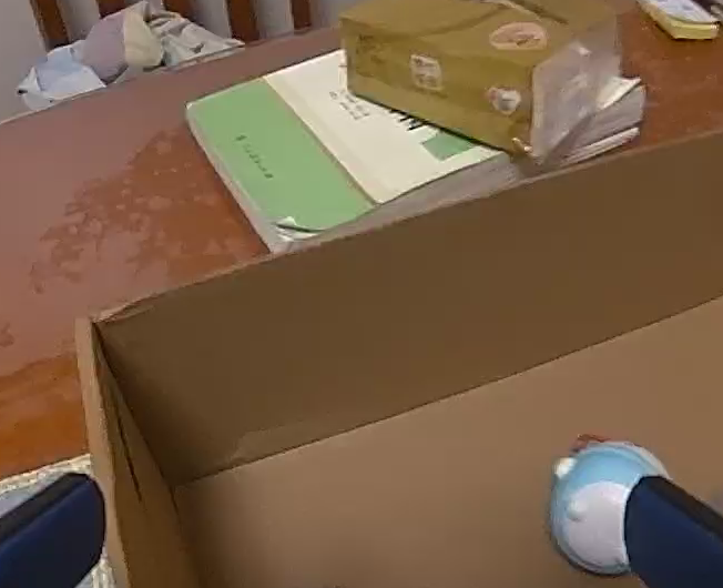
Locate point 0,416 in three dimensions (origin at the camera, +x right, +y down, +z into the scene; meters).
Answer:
(-0.173, 0.059, 0.367)

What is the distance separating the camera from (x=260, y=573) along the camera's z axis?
0.982 feet

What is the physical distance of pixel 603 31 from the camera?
42.1 cm

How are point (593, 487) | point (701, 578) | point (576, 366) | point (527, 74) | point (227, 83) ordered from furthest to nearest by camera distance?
1. point (227, 83)
2. point (527, 74)
3. point (576, 366)
4. point (593, 487)
5. point (701, 578)

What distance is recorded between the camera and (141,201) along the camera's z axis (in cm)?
47.3

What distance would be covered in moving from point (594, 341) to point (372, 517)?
0.422 feet

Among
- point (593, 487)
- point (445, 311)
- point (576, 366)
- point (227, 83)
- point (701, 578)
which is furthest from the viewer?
point (227, 83)

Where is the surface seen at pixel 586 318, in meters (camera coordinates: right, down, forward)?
(0.096, 0.011, 0.346)

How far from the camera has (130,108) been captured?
0.55m

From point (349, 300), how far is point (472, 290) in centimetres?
4.9

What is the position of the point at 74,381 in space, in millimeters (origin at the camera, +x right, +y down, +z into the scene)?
(-138, 42, 380)

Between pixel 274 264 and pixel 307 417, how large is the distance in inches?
3.24

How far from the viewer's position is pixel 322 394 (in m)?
0.32

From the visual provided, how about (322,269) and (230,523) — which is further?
(230,523)

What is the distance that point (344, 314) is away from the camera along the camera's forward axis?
0.29 metres

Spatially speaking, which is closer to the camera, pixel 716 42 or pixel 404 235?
pixel 404 235

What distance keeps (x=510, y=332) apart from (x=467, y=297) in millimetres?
34

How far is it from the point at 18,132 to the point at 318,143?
0.24 meters

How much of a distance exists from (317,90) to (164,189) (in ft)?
0.36

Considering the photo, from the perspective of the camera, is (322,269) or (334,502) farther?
(334,502)

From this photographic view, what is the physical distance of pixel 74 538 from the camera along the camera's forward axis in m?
0.13

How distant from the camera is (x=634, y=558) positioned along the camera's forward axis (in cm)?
13.3

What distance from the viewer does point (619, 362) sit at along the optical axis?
0.36 metres
